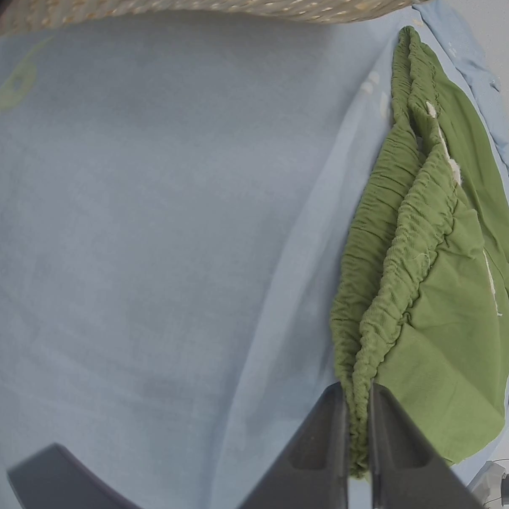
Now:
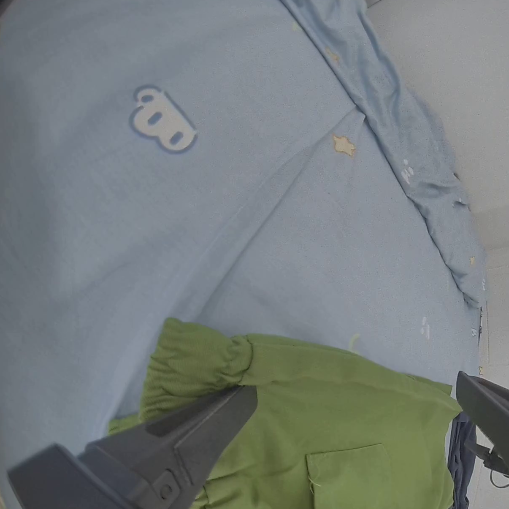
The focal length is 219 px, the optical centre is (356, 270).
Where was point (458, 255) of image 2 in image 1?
[499, 124]
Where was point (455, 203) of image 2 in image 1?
[491, 84]
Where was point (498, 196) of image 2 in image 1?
out of view
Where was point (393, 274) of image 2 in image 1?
hidden
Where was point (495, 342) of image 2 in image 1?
out of view
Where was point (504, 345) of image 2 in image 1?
out of view
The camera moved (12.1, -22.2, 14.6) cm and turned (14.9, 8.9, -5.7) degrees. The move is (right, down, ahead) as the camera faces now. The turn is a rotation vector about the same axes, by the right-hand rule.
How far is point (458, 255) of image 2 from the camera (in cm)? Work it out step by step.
Same point in image 1: (499, 124)
Lens distortion: too large to triangulate
Estimated depth: about 55.9 cm
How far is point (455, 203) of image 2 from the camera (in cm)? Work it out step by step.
Same point in image 1: (491, 84)
Lens distortion: too large to triangulate
Estimated depth: about 53.4 cm
